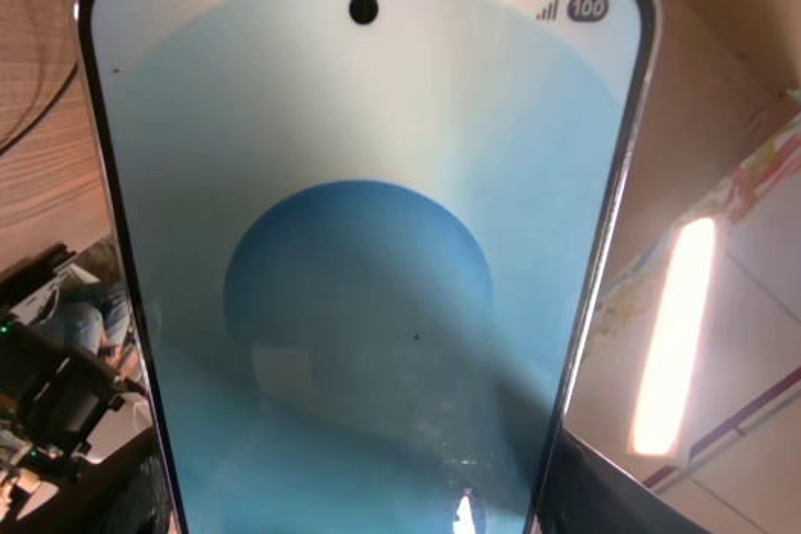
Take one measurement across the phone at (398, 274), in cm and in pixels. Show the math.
True size ~ 7.3 cm
Edges: (125, 274), (598, 274)
Size in pixels = 598 - 125 = 473 px
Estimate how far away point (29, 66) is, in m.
0.300
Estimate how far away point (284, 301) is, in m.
0.078
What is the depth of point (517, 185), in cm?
6.9
